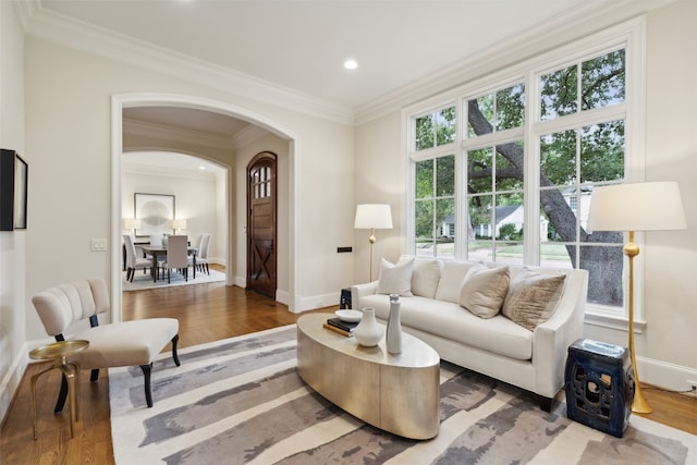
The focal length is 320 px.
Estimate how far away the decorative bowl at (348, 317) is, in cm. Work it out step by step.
Edge pixels: (335, 315), (362, 316)
Actual size ≈ 21.6 cm
Apparent size = √((362 - 335)² + (316 - 315)²) = 27 px
Depth = focal length × actual size / apparent size = 320 × 21.6 / 27 = 256.0 cm
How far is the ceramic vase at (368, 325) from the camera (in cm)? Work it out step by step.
Edge pixels: (368, 307), (368, 347)
Actual size ≈ 25.6 cm
Apparent size = 347 - 307 = 40 px
Depth = focal length × actual size / apparent size = 320 × 25.6 / 40 = 204.8 cm
